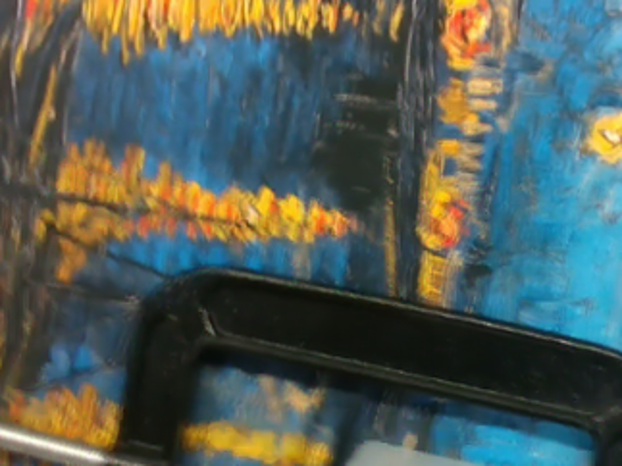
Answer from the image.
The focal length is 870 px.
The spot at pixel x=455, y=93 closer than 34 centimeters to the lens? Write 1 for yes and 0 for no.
0
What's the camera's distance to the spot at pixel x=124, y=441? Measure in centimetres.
The spot at pixel x=124, y=441 sits about 49.6 centimeters away.
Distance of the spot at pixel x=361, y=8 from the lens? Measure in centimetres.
About 46.4 centimeters from the camera.
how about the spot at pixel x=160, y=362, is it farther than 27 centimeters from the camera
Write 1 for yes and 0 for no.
1
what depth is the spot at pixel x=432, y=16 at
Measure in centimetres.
45.5 centimeters from the camera.
